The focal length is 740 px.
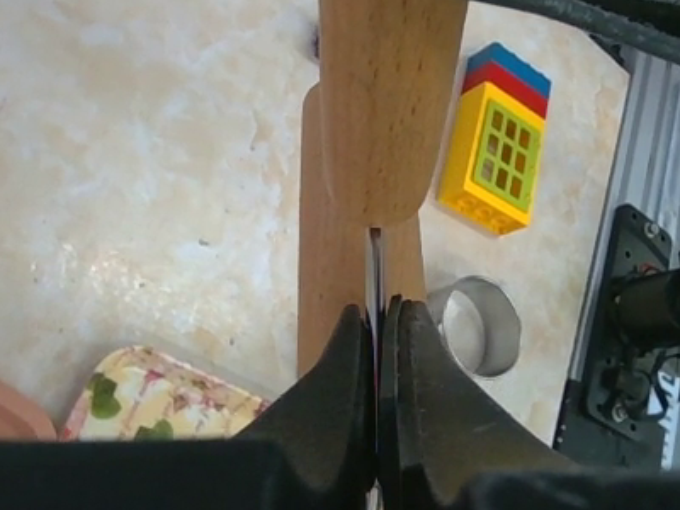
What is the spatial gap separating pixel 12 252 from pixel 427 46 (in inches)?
12.84

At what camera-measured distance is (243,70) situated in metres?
0.476

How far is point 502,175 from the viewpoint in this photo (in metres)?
0.533

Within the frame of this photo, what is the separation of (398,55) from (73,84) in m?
0.348

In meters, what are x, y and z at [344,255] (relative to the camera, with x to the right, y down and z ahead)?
(0.001, 0.000, 0.158)

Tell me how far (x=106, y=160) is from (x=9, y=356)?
0.382 ft

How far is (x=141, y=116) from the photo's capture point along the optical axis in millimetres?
435

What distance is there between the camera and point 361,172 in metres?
0.137

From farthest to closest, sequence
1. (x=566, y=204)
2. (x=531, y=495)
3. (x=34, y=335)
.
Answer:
(x=566, y=204) > (x=34, y=335) > (x=531, y=495)

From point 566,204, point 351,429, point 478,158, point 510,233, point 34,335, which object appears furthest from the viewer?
point 566,204

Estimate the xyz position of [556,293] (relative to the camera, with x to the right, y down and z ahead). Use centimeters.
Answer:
(17.6, 3.1, 58.5)

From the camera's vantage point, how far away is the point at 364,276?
0.151m

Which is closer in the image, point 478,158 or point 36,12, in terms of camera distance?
point 36,12

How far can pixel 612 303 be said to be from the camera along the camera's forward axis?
0.596m

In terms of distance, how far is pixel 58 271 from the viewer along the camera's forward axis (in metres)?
0.395

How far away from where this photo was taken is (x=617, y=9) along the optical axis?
87 mm

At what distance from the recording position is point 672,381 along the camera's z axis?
2.062ft

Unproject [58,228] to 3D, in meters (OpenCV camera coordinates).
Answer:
(-0.148, -0.014, 0.399)

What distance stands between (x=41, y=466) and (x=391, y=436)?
5.4 cm

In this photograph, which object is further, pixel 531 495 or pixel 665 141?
pixel 665 141

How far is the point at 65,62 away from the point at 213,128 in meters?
0.091

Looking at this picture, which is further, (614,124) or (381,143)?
(614,124)

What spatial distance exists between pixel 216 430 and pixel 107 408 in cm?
6.1
